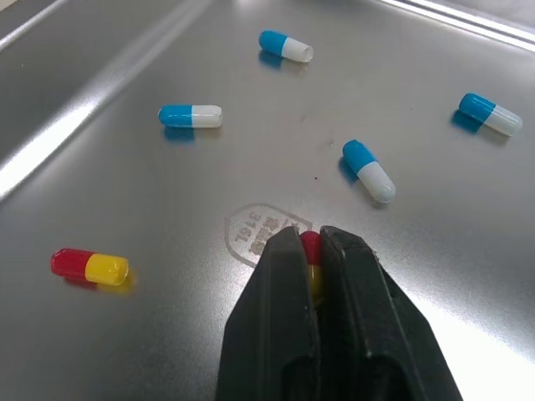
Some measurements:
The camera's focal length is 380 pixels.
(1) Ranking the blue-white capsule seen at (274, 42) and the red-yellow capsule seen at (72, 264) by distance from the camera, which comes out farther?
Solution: the blue-white capsule
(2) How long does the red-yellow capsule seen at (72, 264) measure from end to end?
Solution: 1.9 cm
